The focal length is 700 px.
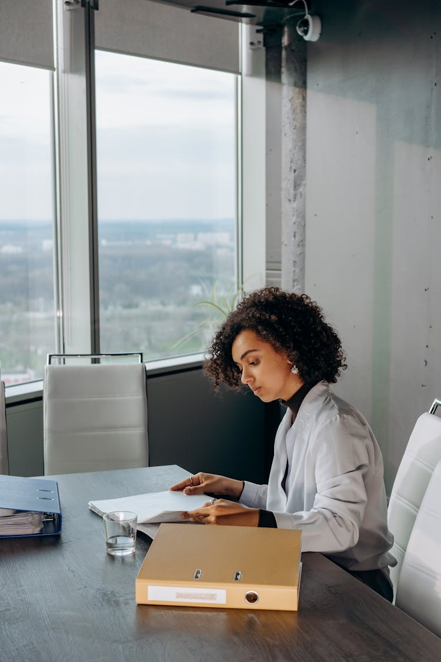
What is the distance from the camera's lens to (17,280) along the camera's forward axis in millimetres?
3711

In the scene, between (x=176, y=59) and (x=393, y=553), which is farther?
(x=176, y=59)

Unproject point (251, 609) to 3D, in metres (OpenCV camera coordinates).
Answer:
(0.06, 0.53, 1.35)

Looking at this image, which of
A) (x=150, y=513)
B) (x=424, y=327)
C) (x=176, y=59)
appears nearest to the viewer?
(x=150, y=513)

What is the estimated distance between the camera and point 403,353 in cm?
355

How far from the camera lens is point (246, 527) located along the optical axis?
1.60m

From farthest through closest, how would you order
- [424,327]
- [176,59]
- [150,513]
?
[176,59], [424,327], [150,513]

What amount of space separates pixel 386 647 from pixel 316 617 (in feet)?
0.48

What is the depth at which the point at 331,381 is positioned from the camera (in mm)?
2076

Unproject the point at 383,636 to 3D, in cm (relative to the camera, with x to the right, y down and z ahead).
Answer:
(29, 54, 125)

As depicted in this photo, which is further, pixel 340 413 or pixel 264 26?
pixel 264 26

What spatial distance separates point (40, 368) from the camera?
12.6 ft

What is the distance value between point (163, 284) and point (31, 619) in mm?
3070

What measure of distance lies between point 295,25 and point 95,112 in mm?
1320

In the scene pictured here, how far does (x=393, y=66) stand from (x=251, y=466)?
251 cm

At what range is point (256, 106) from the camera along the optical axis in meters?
4.45

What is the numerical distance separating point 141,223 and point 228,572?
3031 mm

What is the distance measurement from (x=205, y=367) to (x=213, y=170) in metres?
2.45

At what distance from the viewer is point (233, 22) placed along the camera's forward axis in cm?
433

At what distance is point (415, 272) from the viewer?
3.44 m

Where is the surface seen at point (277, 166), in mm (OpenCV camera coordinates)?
(353, -1022, 4387)

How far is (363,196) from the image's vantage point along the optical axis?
374cm

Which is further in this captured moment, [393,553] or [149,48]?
[149,48]
